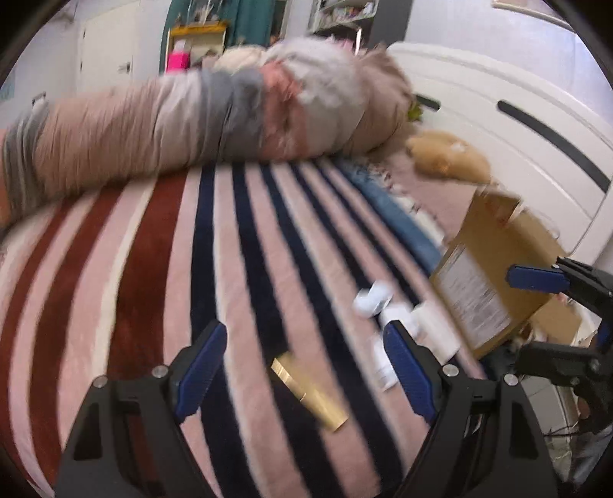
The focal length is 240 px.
1. Which is more close to camera, the spot at column 323, row 114 or the striped blanket seen at column 153, row 268?
The striped blanket seen at column 153, row 268.
2. Who's farther from the camera here, the spot at column 388, row 261 or the spot at column 301, row 446?
The spot at column 388, row 261.
3. Which is further off, the spot at column 269, row 381 or the spot at column 395, row 81?
The spot at column 395, row 81.
4. Point to the gold bar.
column 308, row 390
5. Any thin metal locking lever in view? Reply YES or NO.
NO.
